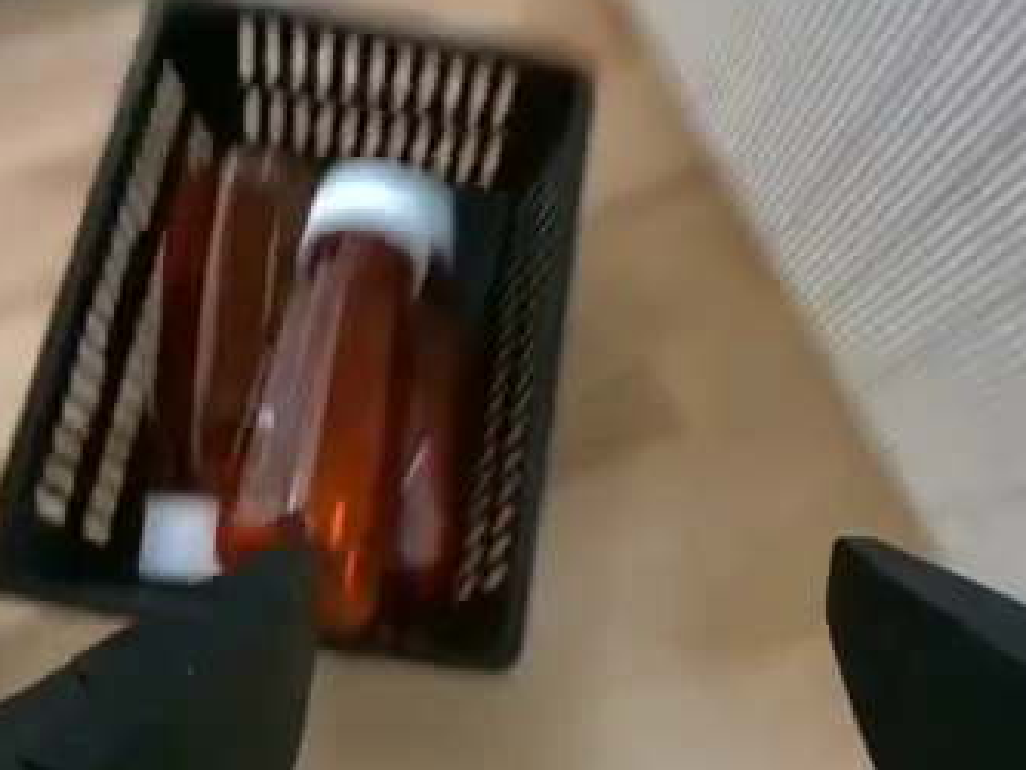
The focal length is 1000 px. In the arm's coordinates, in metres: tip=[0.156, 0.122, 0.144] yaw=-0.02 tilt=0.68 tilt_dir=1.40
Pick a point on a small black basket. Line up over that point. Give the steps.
Small black basket: at (294, 346)
Where the gripper would land: (483, 651)
Offset right in the image: about -0.042 m
Offset up in the image: about 0.065 m
Image right, in the arm's axes = (cos(yaw), sin(yaw)) = (cos(-0.02), sin(-0.02)) = (1.000, -0.020)
Image up, in the arm's axes = (-sin(yaw), cos(yaw)) = (0.020, 1.000)
Move = offset right * image right + offset up * image up = -0.042 * (1.000, -0.020) + 0.065 * (0.020, 1.000) = (-0.041, 0.066) m
New position = tip + move = (0.156, 0.122) + (-0.041, 0.066) = (0.115, 0.188) m
Distance to move = sqrt((-0.041)^2 + 0.066^2) = 0.078 m
Lined up already (within 0.02 m)? 0.078 >= 0.02, so no
